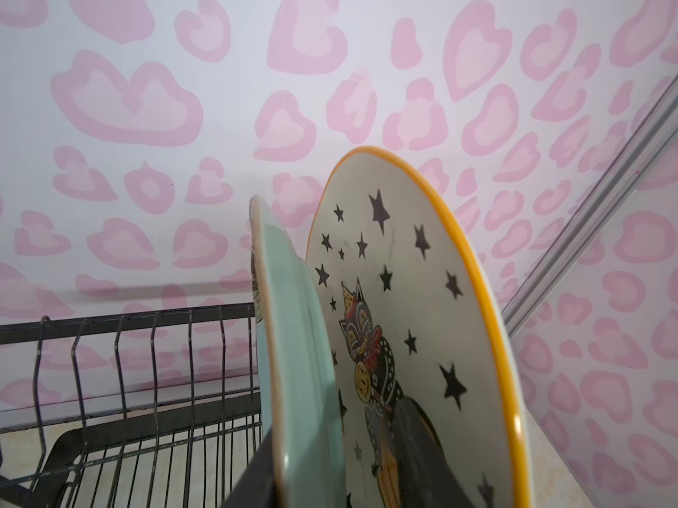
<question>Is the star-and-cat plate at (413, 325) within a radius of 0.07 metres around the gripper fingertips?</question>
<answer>yes</answer>
